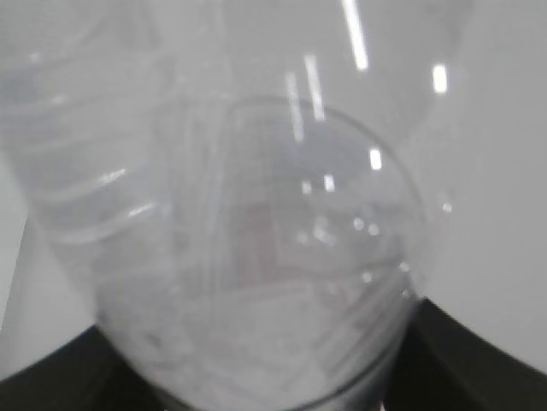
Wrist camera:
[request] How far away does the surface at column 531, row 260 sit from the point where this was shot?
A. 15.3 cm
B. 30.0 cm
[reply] B
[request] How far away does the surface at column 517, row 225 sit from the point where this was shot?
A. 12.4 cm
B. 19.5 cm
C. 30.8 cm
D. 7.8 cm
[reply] C
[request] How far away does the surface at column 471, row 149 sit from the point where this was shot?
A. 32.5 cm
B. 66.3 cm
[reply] A
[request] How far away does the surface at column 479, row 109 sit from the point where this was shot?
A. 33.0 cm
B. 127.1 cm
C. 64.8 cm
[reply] A
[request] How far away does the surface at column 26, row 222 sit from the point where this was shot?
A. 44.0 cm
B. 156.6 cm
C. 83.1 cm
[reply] A
